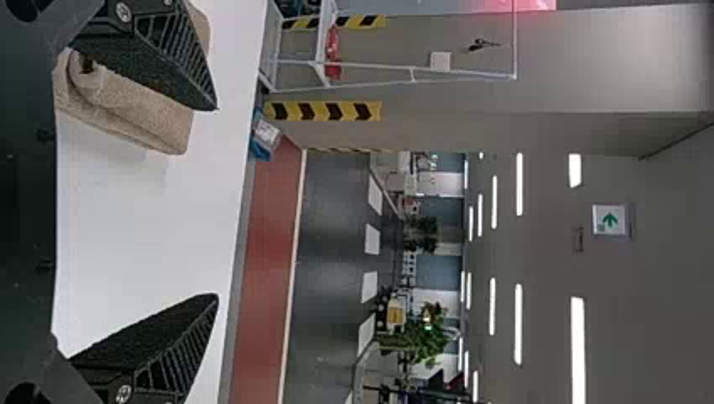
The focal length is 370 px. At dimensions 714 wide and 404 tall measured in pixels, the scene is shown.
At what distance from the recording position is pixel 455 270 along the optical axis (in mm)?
11746

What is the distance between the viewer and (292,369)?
329.0 cm

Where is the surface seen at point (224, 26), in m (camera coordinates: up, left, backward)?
(0.280, 0.221, -0.583)

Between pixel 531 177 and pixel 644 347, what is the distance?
11.429 feet

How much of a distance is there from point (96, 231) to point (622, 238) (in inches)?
138.38

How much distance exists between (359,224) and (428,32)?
4.176 metres

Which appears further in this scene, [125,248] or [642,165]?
[642,165]

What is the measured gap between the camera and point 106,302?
1.257ft

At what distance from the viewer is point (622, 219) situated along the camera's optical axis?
9.200ft

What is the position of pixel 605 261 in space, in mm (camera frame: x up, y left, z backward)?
(-545, -2155, -3218)

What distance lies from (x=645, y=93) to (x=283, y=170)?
7.993 ft

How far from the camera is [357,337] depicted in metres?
6.535

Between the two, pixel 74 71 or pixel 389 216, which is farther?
pixel 389 216

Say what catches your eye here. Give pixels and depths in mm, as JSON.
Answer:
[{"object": "wall", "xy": [554, 49], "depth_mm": 2195}]

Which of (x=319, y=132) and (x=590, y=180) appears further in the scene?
(x=590, y=180)

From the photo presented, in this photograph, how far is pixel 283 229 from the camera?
2.986m

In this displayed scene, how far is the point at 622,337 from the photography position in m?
2.884

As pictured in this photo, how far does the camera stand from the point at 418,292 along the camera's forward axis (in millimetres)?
11750
